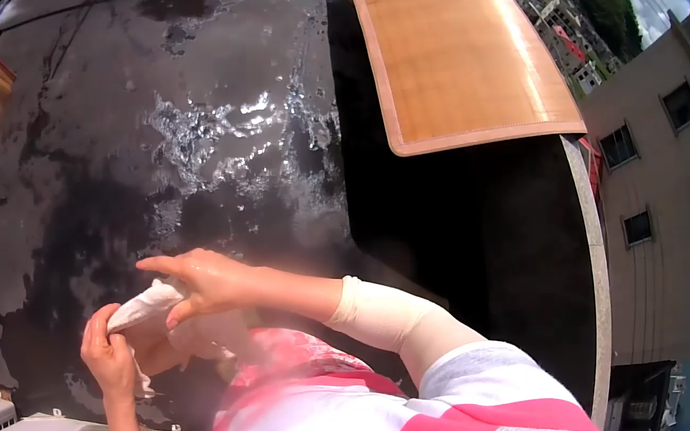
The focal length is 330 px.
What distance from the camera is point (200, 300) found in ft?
1.046

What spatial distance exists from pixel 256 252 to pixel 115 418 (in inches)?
40.94

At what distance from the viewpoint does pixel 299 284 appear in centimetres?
35.3

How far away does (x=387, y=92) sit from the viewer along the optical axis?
1.293 meters

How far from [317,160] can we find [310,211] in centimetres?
27.2

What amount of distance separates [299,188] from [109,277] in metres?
0.900

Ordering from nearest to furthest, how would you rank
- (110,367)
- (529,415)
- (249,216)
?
1. (529,415)
2. (110,367)
3. (249,216)

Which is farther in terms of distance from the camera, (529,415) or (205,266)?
(205,266)

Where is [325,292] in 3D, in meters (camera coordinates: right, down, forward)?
(-0.020, 0.086, 0.358)

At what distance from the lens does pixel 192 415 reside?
96.7 centimetres

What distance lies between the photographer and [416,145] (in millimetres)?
1164

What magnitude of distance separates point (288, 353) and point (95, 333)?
35.6 cm

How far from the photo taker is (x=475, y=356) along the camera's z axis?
24.1cm

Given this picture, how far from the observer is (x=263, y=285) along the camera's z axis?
339mm

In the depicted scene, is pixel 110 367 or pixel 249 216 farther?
pixel 249 216

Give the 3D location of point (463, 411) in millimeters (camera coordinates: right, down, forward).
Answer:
(84, 126, 179)

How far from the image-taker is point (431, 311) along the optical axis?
0.364 metres

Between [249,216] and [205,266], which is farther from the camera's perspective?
[249,216]

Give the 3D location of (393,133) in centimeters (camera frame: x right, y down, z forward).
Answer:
(19.7, -31.6, 124.9)

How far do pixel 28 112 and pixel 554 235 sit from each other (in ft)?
8.319

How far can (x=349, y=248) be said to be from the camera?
1.426 m

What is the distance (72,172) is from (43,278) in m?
0.501

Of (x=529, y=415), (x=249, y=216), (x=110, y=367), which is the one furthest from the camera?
(x=249, y=216)
